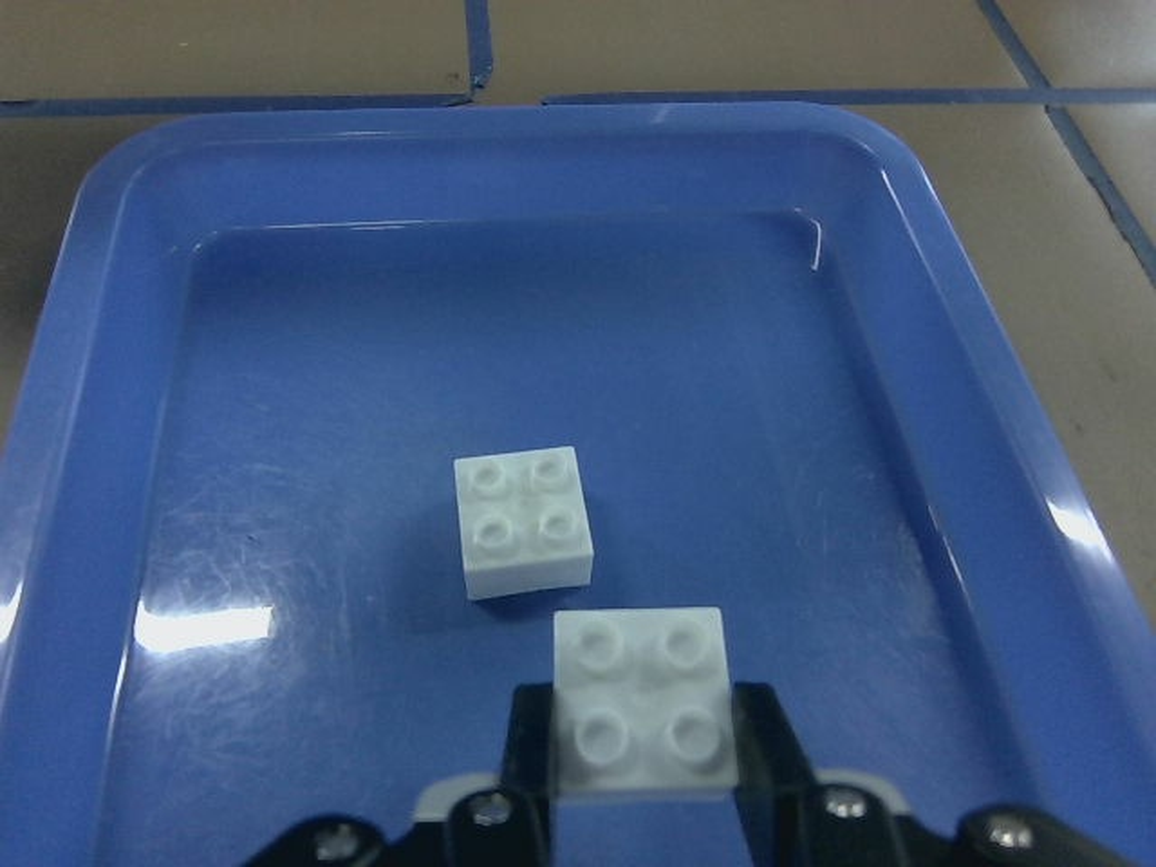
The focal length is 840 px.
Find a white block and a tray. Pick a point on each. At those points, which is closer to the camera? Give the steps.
White block: pixel (524, 522), depth ≈ 21.1 cm
Tray: pixel (719, 298), depth ≈ 28.4 cm
Depths: 21.1 < 28.4
Answer: white block
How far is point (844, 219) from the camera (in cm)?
29.2
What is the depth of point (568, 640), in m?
0.158
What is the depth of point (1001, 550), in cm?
21.7
